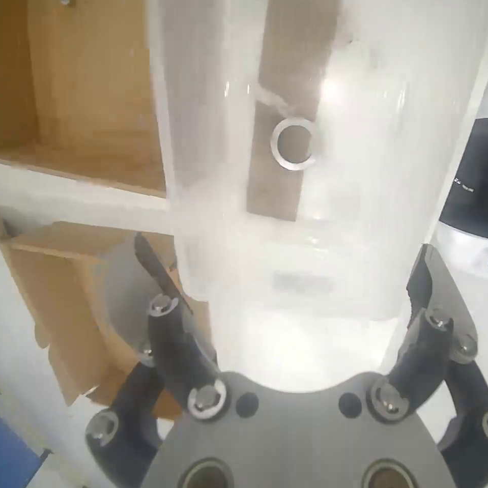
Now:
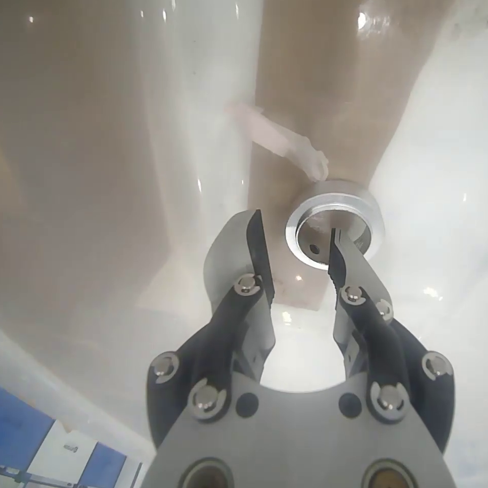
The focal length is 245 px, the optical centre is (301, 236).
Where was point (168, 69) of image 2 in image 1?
[220, 69]
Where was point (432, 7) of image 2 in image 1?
[329, 40]
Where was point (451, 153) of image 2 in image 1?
[352, 104]
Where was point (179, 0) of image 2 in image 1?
[228, 40]
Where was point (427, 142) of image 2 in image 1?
[339, 99]
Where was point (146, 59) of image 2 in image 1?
[211, 64]
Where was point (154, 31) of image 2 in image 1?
[216, 52]
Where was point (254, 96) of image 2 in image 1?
[258, 80]
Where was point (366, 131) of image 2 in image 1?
[310, 95]
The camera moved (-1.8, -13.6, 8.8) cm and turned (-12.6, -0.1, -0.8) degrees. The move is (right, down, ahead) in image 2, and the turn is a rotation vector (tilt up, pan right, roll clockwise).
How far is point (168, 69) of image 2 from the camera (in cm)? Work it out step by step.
Match in image 1: (220, 69)
Lens distortion: too large to triangulate
Depth by eye: about 9.8 cm
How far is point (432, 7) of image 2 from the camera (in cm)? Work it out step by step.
Match in image 1: (329, 40)
Lens distortion: too large to triangulate
Depth by eye: about 8.0 cm
